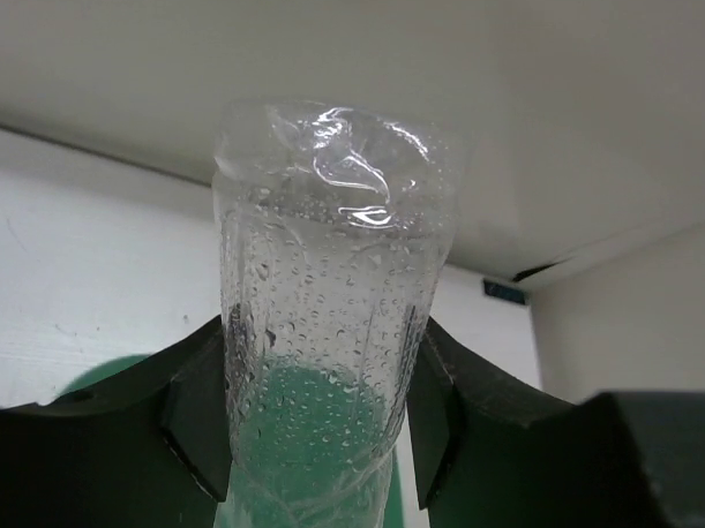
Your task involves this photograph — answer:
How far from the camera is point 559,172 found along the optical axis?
55.9 cm

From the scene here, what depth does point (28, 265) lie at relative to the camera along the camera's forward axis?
1.438 ft

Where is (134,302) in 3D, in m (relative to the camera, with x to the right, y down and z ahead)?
(-0.233, 0.041, 0.477)

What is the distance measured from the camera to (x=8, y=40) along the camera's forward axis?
0.383 metres

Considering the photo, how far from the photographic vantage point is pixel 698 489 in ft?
0.098

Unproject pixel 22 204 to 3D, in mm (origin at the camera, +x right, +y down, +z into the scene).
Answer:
(-341, -61, 455)

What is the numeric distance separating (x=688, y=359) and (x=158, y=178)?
75.3cm

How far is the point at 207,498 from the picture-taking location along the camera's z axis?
10.0 cm

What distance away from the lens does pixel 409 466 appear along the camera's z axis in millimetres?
570

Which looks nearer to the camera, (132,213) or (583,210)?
(132,213)

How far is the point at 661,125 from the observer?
48.0cm

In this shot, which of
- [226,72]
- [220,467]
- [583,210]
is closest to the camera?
[220,467]

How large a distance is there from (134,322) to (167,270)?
6.9 centimetres

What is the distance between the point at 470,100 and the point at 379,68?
10.1 cm

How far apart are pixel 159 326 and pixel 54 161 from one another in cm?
21.7

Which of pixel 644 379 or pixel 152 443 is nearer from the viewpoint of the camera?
pixel 152 443

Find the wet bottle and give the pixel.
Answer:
[328, 271]

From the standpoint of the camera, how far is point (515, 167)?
1.812 feet
